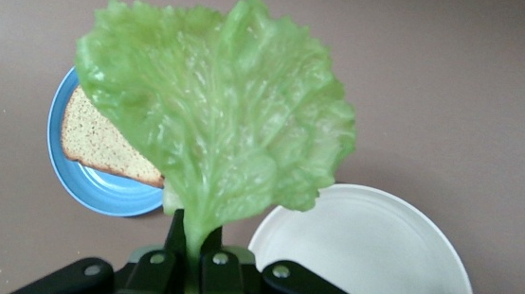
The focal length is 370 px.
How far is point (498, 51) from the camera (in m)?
0.343
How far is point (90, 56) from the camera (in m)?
0.127
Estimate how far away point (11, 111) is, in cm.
48.4
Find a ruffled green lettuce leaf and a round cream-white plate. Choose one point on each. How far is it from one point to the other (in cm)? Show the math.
Ruffled green lettuce leaf: at (222, 128), depth ≈ 13.4 cm
Round cream-white plate: at (364, 269), depth ≈ 34.4 cm
Offset in the image plane ≈ 20.1 cm
Depth offset = 34.4 − 13.4 = 21.0 cm
Total distance = √(offset in the image plane² + depth offset²) = √(20.1² + 21.0²) = 29.1 cm
